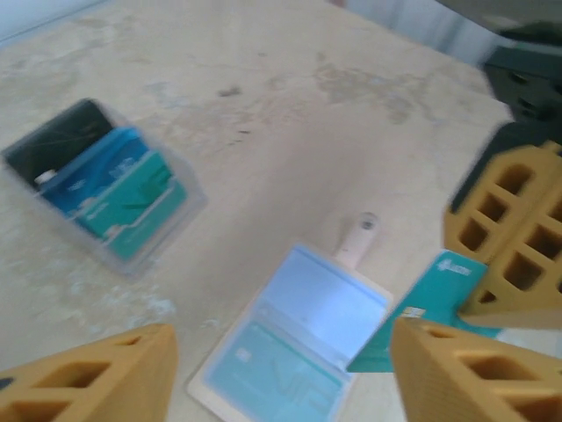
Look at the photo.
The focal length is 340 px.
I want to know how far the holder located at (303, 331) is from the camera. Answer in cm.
28.0
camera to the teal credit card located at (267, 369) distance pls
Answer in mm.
260
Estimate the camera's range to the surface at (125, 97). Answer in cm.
41.5
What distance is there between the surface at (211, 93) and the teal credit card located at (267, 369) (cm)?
33.2
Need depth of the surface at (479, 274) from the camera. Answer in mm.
118
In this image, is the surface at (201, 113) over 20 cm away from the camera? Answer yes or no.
yes
